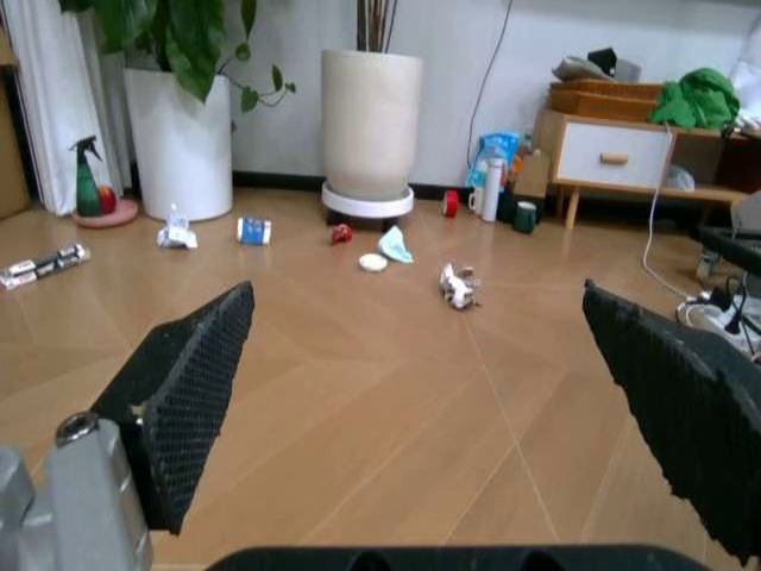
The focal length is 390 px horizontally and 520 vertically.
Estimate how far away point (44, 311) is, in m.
0.925
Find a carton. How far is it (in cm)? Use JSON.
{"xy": [251, 228], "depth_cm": 134.5}
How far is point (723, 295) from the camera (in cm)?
111.9
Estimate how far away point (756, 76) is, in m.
1.784
